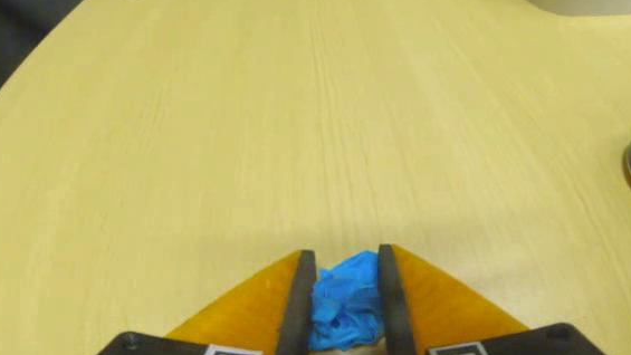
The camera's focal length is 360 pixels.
the wooden table at (296, 80) depth estimate ... 21.9 cm.
d(the point at (99, 237), the point at (567, 185)) ... 24.3 cm.
true distance the point at (469, 156) to the wooden table at (296, 80) ... 11.9 cm.
camera-nearest of the point at (469, 156) and the point at (357, 94) ... The point at (469, 156).
range to the point at (54, 1) ... 50.8 cm.
true distance the point at (357, 94) to the point at (229, 165) ... 8.8 cm.
distance from the point at (54, 1) to the point at (359, 181) ... 76.7 cm.
